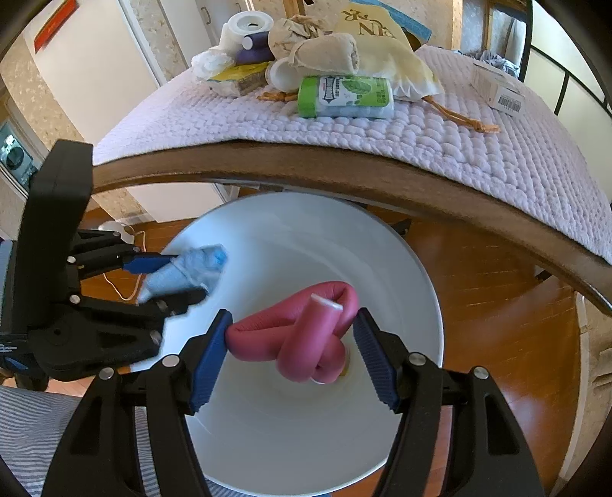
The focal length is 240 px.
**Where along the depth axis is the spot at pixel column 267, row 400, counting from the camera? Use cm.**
31.8 centimetres

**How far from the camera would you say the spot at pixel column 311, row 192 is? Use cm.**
13.2 centimetres

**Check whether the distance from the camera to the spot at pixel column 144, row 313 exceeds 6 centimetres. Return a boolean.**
true

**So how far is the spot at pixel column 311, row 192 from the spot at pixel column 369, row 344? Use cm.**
8.7 centimetres

